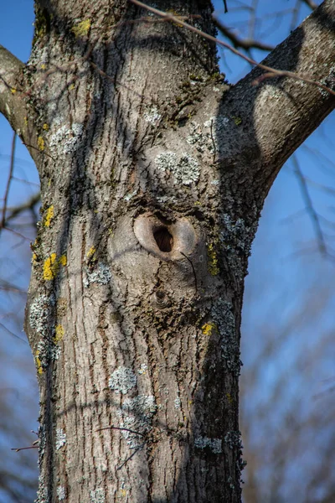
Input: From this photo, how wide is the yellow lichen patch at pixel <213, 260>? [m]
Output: 0.013 m wide.
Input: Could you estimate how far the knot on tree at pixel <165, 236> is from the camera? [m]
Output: Around 1.044 m.
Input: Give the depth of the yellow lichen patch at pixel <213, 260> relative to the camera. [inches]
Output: Close to 40.4 in.
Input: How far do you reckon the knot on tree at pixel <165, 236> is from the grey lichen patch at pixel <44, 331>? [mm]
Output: It's about 229 mm.
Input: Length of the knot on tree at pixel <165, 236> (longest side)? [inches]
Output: Around 3.7 in long.
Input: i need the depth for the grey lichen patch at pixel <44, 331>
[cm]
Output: 101.4 cm.
